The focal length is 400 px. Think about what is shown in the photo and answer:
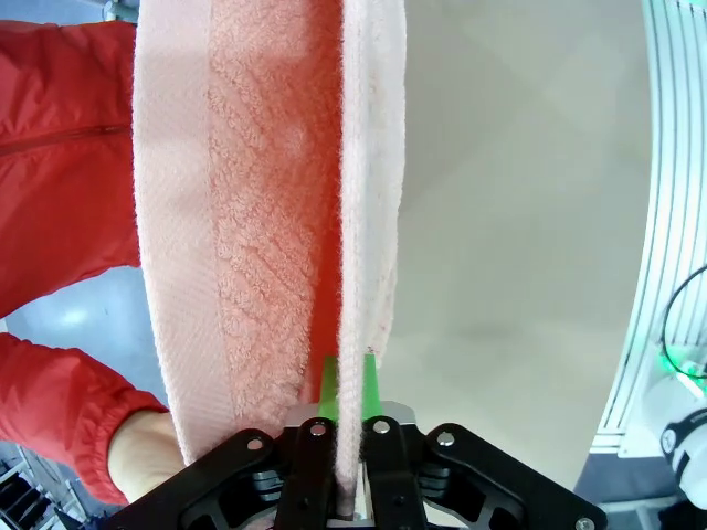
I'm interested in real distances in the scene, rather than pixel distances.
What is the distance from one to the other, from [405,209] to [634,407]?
56.6cm

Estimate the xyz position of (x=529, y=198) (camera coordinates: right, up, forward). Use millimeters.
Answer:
(201, 83, 421)

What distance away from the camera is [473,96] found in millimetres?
408

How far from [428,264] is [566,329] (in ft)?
0.639

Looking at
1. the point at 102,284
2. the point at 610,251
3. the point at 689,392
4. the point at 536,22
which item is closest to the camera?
the point at 536,22

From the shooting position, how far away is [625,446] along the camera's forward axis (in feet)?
1.940

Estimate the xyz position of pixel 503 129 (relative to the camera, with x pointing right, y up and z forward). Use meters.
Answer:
(0.169, 0.159, 0.410)

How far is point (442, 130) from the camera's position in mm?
427

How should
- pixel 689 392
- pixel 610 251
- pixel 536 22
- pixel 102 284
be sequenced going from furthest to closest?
pixel 102 284 → pixel 689 392 → pixel 610 251 → pixel 536 22

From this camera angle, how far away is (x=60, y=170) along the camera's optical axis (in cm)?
35.5

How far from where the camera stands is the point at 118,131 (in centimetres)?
42.5

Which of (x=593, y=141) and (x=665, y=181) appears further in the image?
(x=665, y=181)

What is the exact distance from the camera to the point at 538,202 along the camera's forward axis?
0.420 metres

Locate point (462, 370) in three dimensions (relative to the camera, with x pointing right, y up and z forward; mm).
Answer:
(141, -128, 494)

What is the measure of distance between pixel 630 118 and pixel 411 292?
345 millimetres

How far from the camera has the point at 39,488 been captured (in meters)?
3.000

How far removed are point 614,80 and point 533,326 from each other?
0.317m

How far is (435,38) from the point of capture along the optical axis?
40.0cm

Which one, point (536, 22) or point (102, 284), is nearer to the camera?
point (536, 22)

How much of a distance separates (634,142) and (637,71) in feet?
0.297

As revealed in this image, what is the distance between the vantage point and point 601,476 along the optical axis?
151.2 cm

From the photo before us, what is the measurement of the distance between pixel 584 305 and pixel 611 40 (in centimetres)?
32.6

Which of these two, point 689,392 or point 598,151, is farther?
point 689,392
